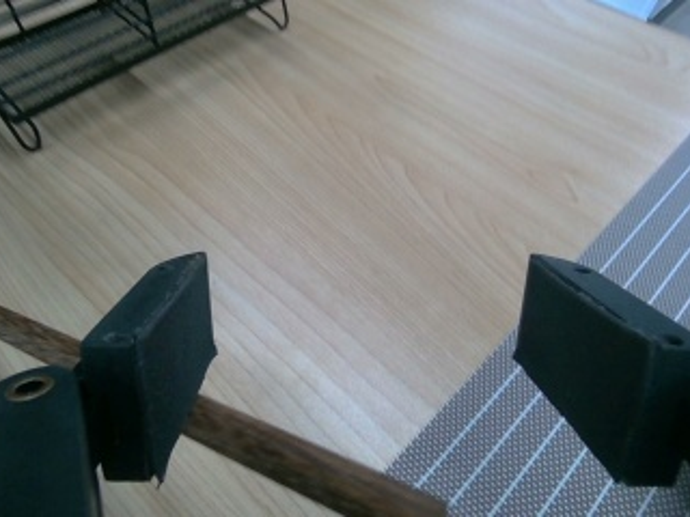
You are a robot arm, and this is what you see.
- the point at (149, 397) distance from viewpoint: 65mm
- depth of the point at (249, 160): 278mm
- the point at (335, 37) range from camera: 355mm
- the point at (494, 166) distance to camera: 282mm
- the point at (16, 123) distance from viewpoint: 261mm
- viewer distance to the point at (322, 313): 223mm
- real distance the point at (149, 397) to the point at (322, 313): 158mm
- depth to the point at (356, 375): 206mm
